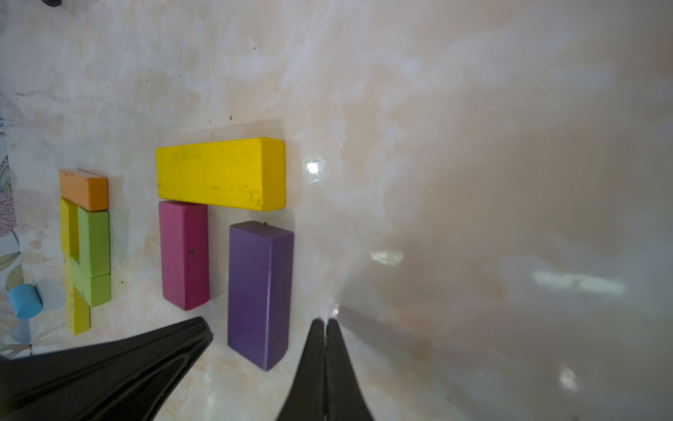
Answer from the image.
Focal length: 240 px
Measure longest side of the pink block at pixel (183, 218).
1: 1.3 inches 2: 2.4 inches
2: 2.4 inches
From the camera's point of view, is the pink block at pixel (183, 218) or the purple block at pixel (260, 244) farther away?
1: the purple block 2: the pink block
2: the pink block
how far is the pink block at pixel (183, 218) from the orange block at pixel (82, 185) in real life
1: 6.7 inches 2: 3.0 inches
1: 6.7 inches
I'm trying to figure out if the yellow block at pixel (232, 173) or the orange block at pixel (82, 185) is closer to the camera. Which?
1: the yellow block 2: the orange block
1: the yellow block
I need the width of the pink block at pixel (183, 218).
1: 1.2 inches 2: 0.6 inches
1: 1.2 inches
